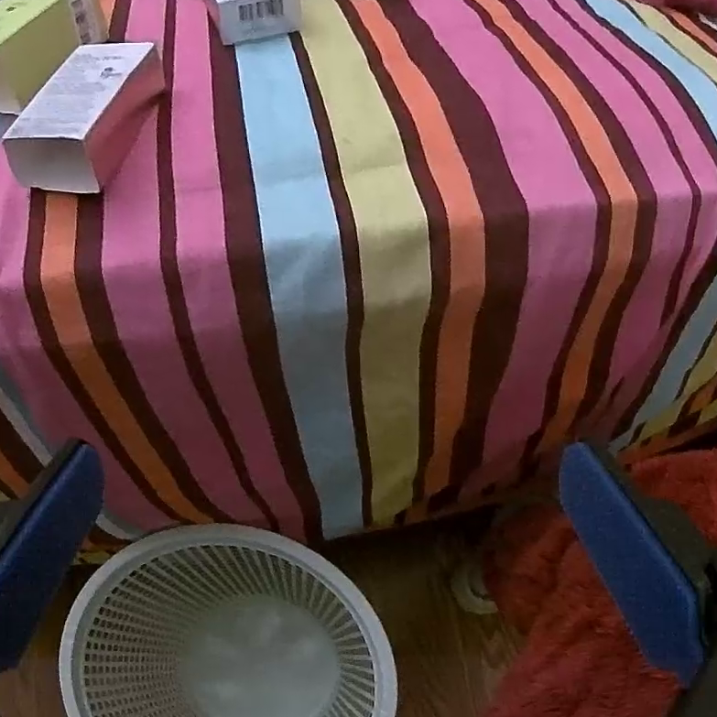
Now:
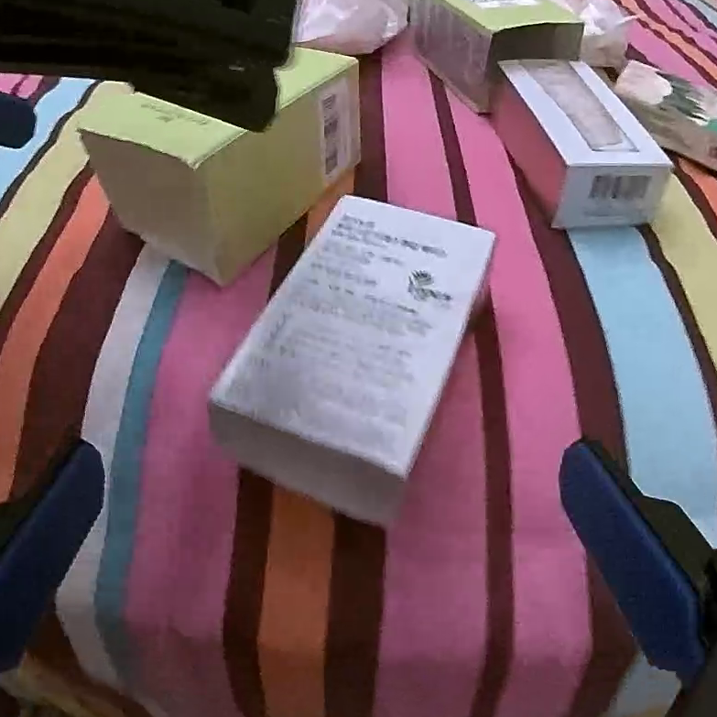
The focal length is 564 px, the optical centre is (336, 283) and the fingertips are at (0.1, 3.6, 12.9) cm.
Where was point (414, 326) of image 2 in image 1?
[99, 89]
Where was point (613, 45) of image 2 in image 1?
out of view
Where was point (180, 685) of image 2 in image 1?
[13, 344]
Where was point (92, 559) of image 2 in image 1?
out of view
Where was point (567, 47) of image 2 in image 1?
out of view
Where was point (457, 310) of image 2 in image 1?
[121, 78]
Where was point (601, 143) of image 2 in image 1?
out of view
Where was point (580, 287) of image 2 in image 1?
[232, 72]
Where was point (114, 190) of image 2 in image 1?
out of view
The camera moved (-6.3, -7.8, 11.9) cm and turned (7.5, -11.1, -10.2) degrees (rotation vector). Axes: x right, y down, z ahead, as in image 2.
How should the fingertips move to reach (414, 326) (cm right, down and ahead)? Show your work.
In image 1: (99, 89)
Lens distortion: too large to triangulate
Depth ≈ 12.7 cm
Right of the camera = (x - centre x) × depth / focal length = (414 - 336) × 12.7 / 564 = 1.8 cm
Down from the camera = (y - centre y) × depth / focal length = (326 - 283) × 12.7 / 564 = 1.0 cm
Offset = (right, down, depth) - fingertips = (1.8, 1.0, 12.7) - (0.1, 3.6, 12.9) = (1.7, -2.6, -0.2) cm
Is that point where the fingertips would close? no
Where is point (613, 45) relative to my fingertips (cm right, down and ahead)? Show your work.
In image 1: out of view, so can't triangulate
Depth ≈ 26.7 cm
Right of the camera ≈ 15.5 cm
Down from the camera ≈ -13.3 cm
Offset = (right, down, depth) - fingertips = (15.5, -13.3, 26.7) - (0.1, 3.6, 12.9) = (15.4, -16.9, 13.8) cm
Is that point where the fingertips would close? no
